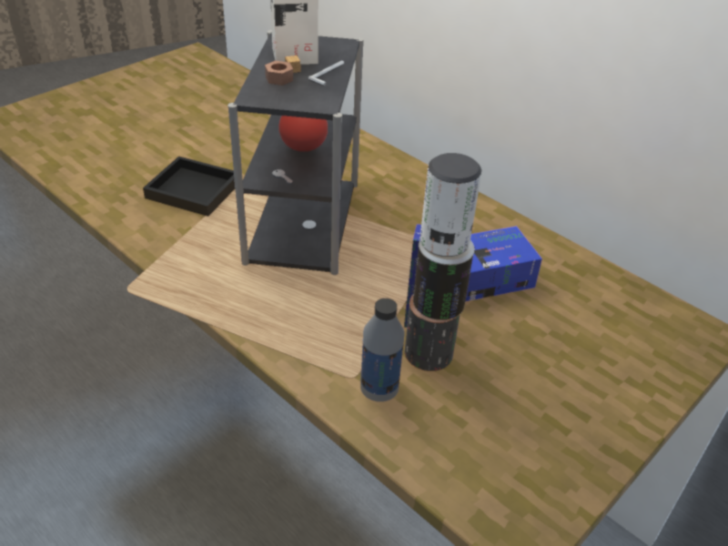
Operator: At what distance from the camera does the hex key seen at (323, 72) appear? A rough figure will do. Answer in a sentence.
Robot: The distance from the camera to the hex key seen at (323, 72) is 118 centimeters.
Operator: Tell me which of the nut seen at (278, 73) and the tray seen at (191, 186) is more distant from the lens. Answer in a sentence.
Robot: Between the nut seen at (278, 73) and the tray seen at (191, 186), the one lying at greater depth is the tray.
Operator: For this image, determine the depth of the can seen at (441, 283). A rough figure will do. Answer in a sentence.
Robot: The depth of the can seen at (441, 283) is 100 centimeters.
Operator: distance camera the point at (538, 266)
A rough figure will do. Answer in a sentence.
Robot: Seen from the camera, the point at (538, 266) lies at a depth of 124 centimeters.
Operator: Less than 380 centimeters from the camera: is that where the point at (154, 545) is? Return a boolean.
Robot: true
